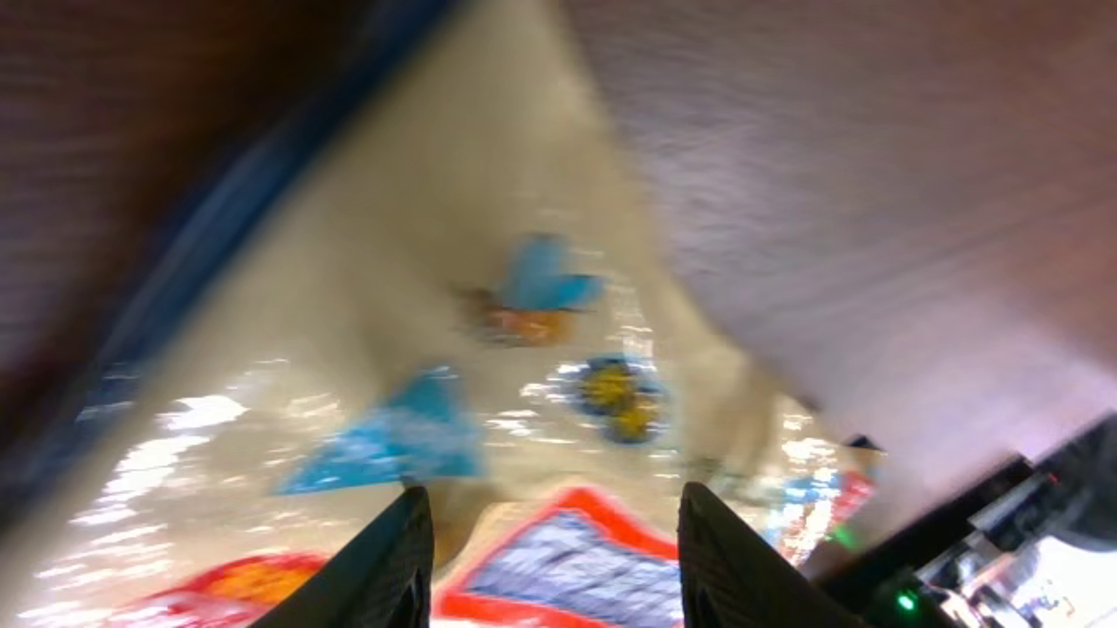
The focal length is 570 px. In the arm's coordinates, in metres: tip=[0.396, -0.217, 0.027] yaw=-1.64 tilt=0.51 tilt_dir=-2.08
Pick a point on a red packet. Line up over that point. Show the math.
Red packet: pixel (227, 599)
Going straight down, the gripper lands at: (484, 389)
Error right in the image ≈ -0.061 m
Error up in the image ≈ -0.035 m
Image right, in the arm's axes = (cos(yaw), sin(yaw)) = (cos(-1.64), sin(-1.64)) = (-0.069, -0.998)
Image up, in the arm's axes = (-sin(yaw), cos(yaw)) = (0.998, -0.069)
Move = error right × image right + error up × image up = -0.061 × (-0.069, -0.998) + (-0.035) × (0.998, -0.069) = (-0.031, 0.063) m
New position = tip + move = (0.396, -0.217) + (-0.031, 0.063) = (0.365, -0.154) m
Distance to move = √((-0.031)² + 0.063²) = 0.070 m
Already lined up (within 0.02 m)? 0.070 ≥ 0.02, so no
